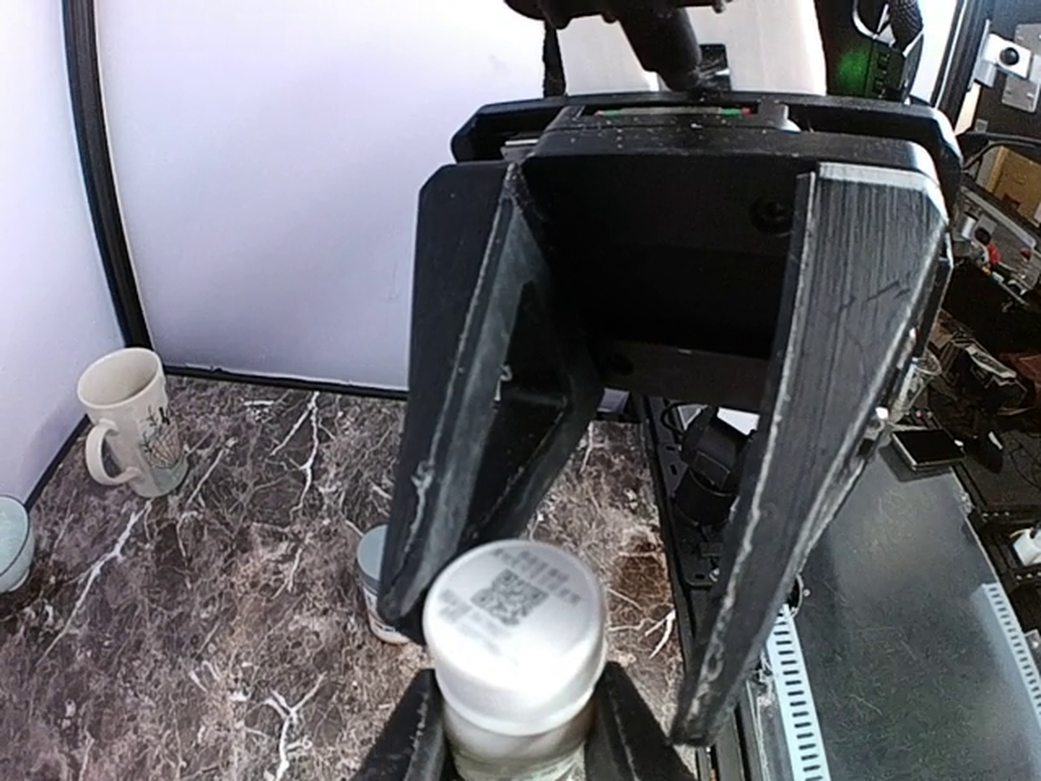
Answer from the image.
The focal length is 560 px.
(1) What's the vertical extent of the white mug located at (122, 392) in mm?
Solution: 138
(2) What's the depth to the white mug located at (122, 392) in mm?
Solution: 484
